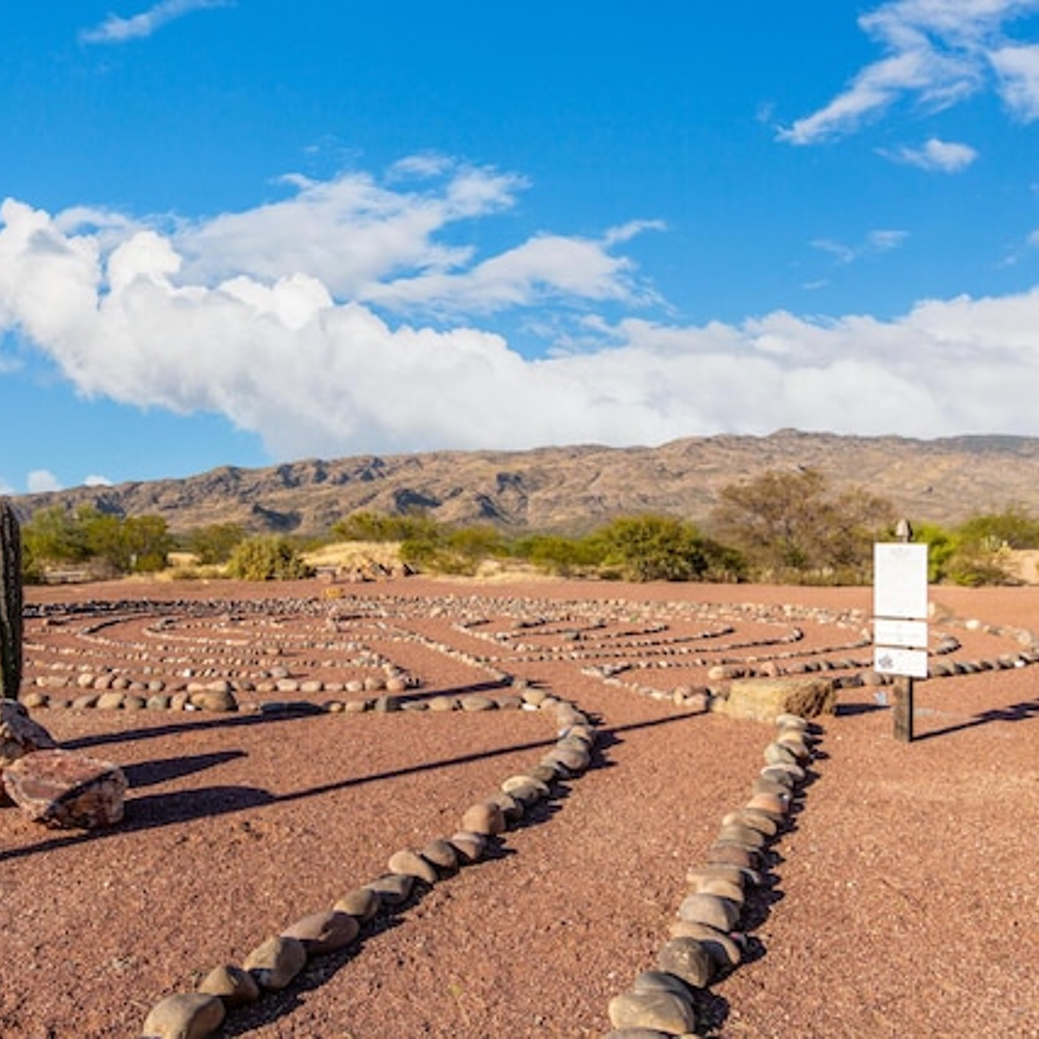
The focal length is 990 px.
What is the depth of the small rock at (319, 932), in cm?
461.3
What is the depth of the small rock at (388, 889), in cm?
516.8
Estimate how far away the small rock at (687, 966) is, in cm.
430.9
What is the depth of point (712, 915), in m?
4.820
